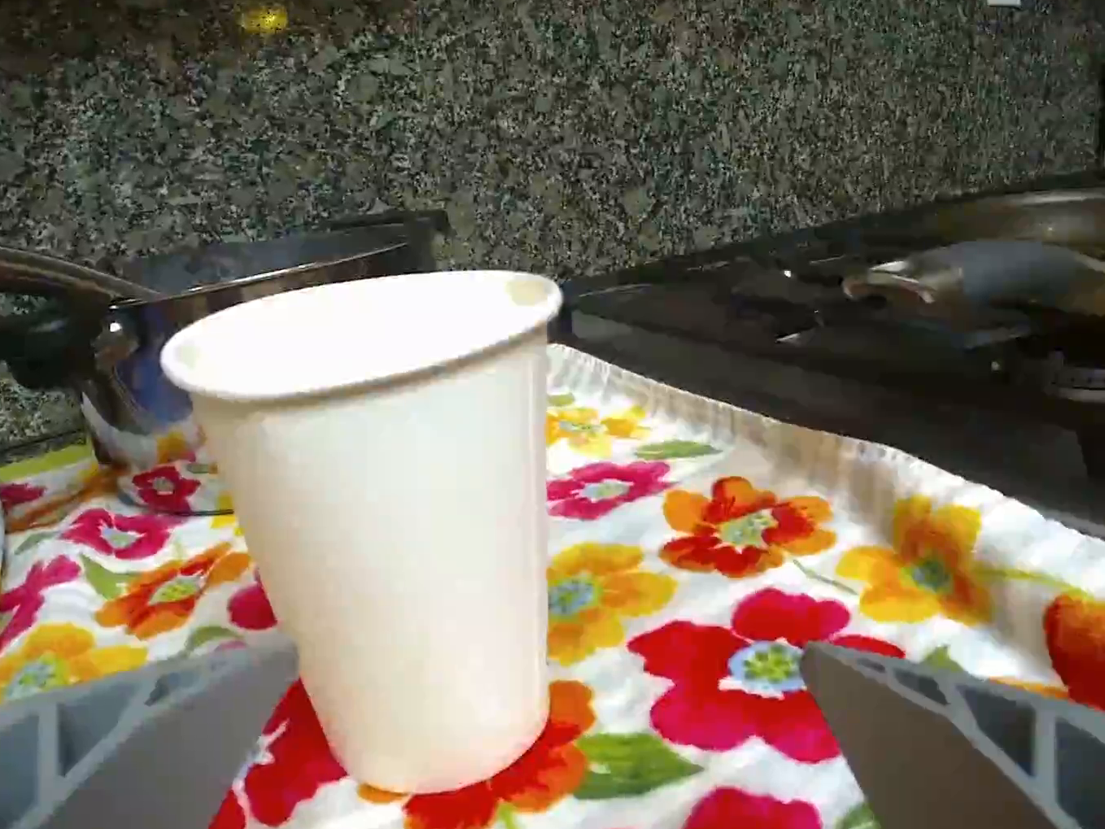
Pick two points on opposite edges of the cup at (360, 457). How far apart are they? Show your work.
Actual size ≈ 12.1 cm
Edges: (360, 281), (360, 781)
Size in the image = 781 − 281 = 500 px
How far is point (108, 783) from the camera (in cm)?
7.5
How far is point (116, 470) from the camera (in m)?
0.37
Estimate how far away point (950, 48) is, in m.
0.86
